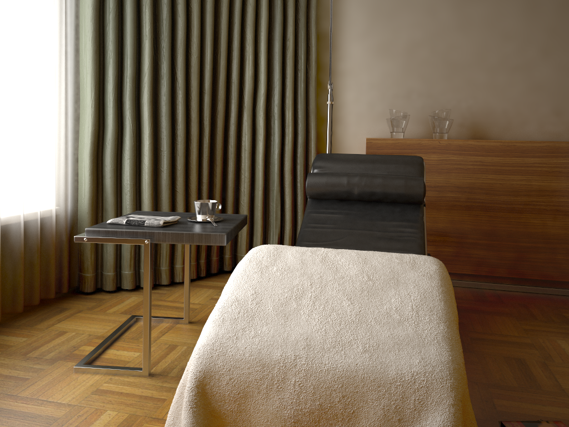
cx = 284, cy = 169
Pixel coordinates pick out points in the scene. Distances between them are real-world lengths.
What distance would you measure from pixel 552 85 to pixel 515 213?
0.96m

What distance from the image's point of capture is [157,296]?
2.68 metres

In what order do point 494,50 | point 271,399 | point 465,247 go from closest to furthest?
point 271,399
point 465,247
point 494,50

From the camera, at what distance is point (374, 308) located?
3.98 ft

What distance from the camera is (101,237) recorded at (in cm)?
174

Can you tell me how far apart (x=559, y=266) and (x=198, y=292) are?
2.09 meters

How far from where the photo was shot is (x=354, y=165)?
252 cm

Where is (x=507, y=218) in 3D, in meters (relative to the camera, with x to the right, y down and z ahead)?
(1.32, 0.29, 2.91)

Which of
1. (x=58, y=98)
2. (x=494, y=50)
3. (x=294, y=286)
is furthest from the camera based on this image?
(x=494, y=50)

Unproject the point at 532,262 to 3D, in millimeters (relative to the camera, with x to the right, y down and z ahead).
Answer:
(1460, 549, 2889)

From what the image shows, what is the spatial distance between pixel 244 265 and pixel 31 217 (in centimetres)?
143

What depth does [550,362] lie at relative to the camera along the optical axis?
1943 mm

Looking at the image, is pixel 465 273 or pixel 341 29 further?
pixel 341 29

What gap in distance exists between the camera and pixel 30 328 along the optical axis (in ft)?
7.10

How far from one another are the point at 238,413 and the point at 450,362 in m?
0.47

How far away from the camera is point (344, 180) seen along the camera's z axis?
236 centimetres

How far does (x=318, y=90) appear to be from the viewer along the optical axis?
3.58 m

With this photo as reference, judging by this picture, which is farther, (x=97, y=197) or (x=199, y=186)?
(x=199, y=186)

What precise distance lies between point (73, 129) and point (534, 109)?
9.41 ft

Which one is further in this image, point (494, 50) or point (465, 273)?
point (494, 50)

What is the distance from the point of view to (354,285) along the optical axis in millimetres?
1300

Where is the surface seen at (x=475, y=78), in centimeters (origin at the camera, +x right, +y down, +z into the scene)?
(130, -61, 333)

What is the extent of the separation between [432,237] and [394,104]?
99 centimetres
